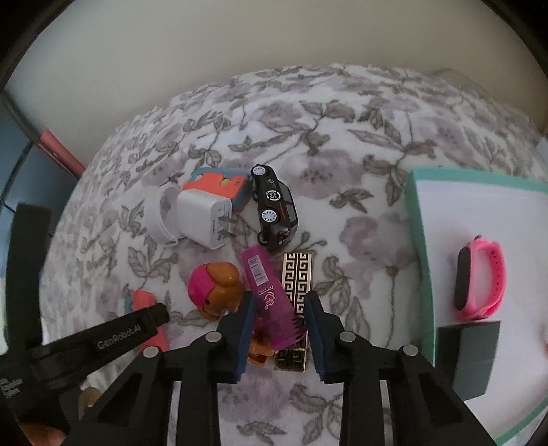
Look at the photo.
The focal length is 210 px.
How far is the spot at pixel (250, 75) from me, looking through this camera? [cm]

Approximately 32.5 centimetres.

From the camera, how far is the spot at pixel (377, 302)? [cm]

Roughly 12.9 centimetres from the viewpoint.

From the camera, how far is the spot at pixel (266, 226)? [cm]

The spot at pixel (266, 226) sits about 14.0 centimetres away.

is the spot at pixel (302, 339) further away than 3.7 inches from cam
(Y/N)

Y

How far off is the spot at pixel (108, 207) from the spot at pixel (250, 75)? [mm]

It comes to 371 millimetres.

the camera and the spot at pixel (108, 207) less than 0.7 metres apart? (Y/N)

Y

